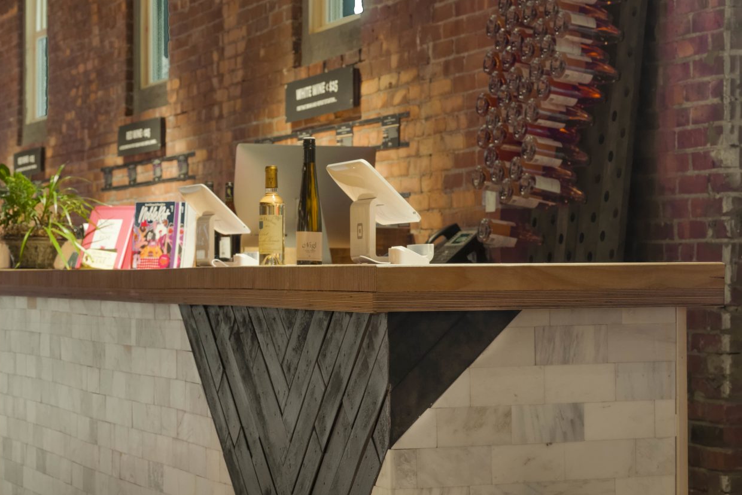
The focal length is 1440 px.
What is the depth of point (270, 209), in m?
3.82
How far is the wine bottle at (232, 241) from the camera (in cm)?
463.5
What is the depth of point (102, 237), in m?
4.82
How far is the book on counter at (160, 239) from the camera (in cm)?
459.8
